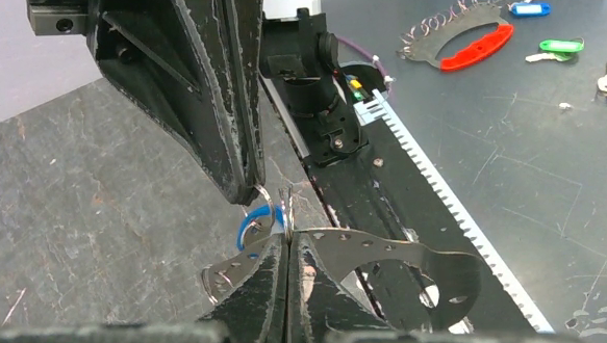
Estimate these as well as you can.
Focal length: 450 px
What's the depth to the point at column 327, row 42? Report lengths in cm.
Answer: 48.1cm
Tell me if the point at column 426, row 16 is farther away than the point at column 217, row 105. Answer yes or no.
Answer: yes
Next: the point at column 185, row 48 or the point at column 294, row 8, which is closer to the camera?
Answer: the point at column 185, row 48
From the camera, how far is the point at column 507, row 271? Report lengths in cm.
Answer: 42.4cm
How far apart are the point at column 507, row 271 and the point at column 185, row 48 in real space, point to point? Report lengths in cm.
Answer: 38.4cm
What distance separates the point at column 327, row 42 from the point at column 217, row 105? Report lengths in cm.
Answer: 36.2cm
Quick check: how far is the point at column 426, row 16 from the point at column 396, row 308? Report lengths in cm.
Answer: 43.2cm
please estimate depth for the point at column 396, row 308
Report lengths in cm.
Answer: 42.7cm
